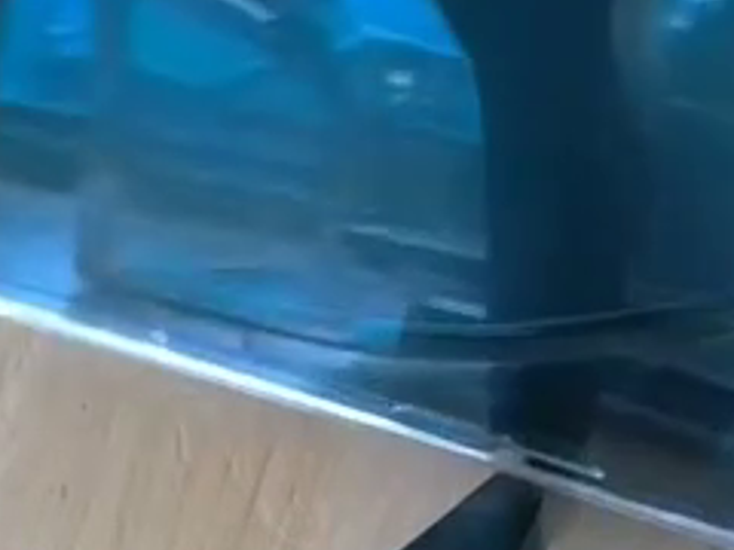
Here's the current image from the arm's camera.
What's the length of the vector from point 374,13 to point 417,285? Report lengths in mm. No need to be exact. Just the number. 27
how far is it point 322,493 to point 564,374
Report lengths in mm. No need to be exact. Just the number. 28
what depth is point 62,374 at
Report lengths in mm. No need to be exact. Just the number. 108
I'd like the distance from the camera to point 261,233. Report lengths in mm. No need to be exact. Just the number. 107
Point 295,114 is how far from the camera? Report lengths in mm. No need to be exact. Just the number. 106
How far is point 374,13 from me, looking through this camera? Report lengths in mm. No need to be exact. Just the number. 103
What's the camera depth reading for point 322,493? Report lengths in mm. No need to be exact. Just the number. 103
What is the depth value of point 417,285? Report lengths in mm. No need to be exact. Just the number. 104
